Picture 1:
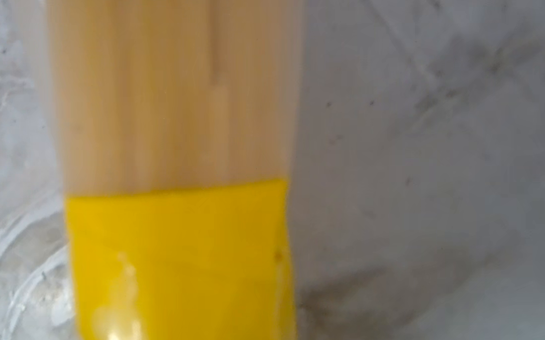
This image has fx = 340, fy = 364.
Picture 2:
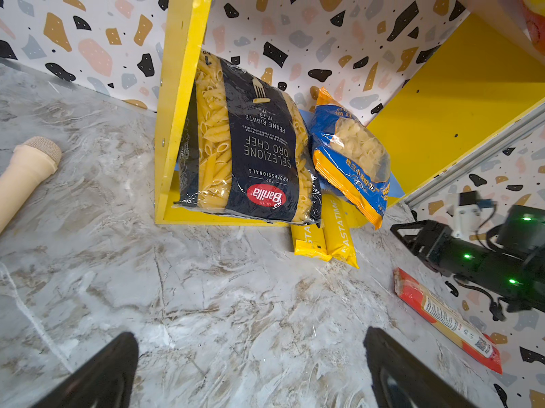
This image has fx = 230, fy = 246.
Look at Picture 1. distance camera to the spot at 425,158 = 4.1 inches
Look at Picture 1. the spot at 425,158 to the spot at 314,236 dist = 1.4 inches
